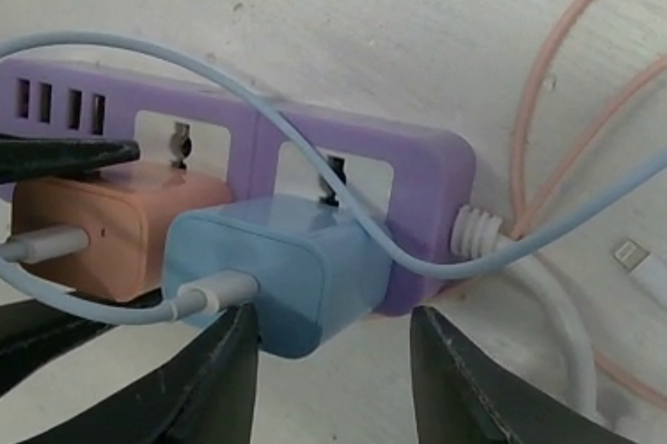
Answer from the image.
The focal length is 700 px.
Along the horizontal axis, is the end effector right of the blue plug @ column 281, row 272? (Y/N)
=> Y
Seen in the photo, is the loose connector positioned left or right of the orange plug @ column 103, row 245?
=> Right
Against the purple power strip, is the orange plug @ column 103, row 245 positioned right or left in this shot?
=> Left
